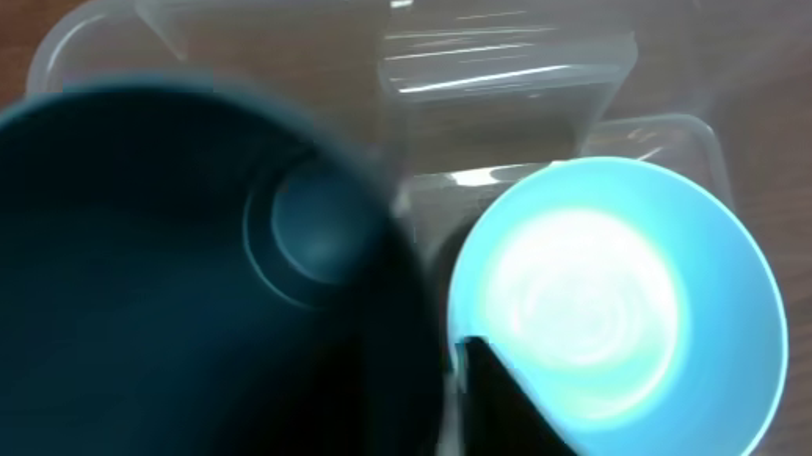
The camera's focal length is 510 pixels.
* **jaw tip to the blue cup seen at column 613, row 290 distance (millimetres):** 145
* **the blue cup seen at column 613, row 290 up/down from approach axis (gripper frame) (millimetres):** down: 65
